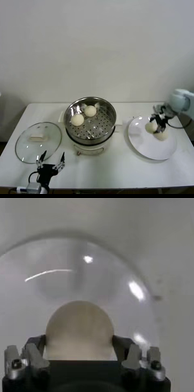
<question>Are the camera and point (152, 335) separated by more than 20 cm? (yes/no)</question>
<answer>Yes</answer>
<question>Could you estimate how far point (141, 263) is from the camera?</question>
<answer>38.4 cm</answer>
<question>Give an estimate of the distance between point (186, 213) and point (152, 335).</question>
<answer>23.2 cm</answer>
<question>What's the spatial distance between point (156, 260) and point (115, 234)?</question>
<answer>8.8 cm</answer>
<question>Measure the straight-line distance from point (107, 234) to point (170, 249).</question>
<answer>12.2 cm</answer>
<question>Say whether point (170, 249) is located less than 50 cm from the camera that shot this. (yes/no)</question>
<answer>Yes</answer>
